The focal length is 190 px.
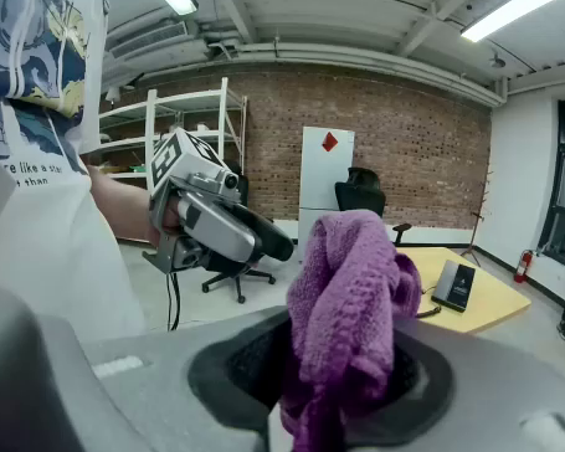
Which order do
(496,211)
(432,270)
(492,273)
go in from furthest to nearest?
(496,211)
(492,273)
(432,270)

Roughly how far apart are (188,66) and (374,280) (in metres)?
3.035

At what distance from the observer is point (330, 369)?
0.064m

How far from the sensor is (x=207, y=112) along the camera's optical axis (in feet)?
7.136

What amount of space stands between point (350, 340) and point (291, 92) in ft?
8.359

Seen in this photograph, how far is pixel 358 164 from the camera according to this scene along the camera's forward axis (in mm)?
2148

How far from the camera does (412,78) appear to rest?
163.1cm

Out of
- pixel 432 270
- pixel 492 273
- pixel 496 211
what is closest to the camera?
pixel 432 270

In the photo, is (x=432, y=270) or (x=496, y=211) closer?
(x=432, y=270)

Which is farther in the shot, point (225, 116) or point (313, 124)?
point (313, 124)

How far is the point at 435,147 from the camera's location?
1898 millimetres

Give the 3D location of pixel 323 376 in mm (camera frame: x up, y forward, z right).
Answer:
(-63, 66, 14)

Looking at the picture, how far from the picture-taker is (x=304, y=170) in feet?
5.610

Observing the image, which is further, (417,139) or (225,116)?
(417,139)

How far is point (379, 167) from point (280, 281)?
1.818 metres

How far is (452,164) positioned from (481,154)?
24.55 inches

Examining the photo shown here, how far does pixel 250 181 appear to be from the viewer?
2.397m

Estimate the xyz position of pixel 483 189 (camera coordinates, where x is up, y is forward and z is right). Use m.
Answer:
(0.465, 1.561, 2.569)

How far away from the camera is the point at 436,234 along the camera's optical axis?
2.233m

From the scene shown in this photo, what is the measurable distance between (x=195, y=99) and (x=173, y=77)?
1064 millimetres

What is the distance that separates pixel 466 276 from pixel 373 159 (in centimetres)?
203.1

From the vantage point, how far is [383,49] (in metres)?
1.543

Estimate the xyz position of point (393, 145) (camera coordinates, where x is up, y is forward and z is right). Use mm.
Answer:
(1034, 2006, 1374)
